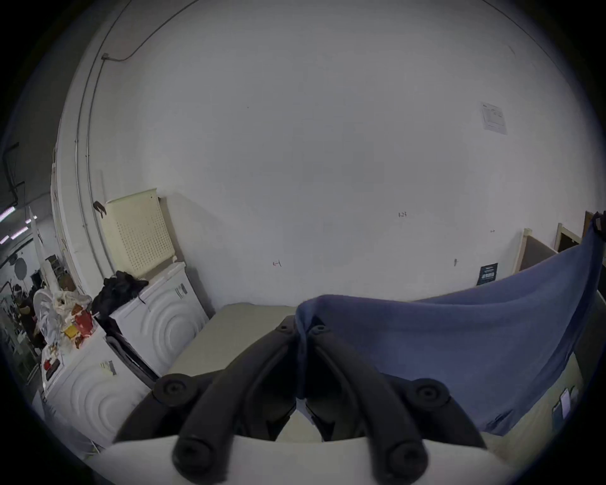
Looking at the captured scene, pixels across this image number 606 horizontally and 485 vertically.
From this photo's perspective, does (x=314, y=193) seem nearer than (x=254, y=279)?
Yes

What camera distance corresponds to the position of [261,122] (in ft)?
2.22

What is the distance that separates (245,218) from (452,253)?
109.2 centimetres

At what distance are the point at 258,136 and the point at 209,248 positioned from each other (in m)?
0.70

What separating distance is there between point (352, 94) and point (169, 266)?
1.33 metres

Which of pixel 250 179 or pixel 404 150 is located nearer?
pixel 404 150

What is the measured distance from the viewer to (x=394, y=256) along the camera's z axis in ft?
2.60

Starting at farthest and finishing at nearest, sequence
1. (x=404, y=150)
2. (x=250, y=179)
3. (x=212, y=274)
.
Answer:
(x=212, y=274) > (x=250, y=179) > (x=404, y=150)

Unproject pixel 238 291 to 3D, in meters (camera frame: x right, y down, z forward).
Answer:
(-0.410, 0.304, 1.064)

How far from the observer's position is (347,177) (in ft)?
2.33

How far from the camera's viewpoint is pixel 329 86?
1.849 ft

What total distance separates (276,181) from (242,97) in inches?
18.52

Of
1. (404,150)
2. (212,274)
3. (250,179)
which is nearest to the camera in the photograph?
(404,150)

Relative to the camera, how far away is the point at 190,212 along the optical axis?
0.93m

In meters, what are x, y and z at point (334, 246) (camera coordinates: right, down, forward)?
(0.147, 0.016, 0.834)

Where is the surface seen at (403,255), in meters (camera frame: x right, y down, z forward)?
(0.488, 0.061, 0.782)

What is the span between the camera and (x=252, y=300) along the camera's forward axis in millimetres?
1067

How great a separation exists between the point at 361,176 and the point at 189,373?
3.830 feet

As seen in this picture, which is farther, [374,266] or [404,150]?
[374,266]

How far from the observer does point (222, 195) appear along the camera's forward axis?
0.85 m

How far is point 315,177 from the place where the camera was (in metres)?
0.73

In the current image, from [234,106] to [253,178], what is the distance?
0.39 metres

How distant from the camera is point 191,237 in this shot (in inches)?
38.94
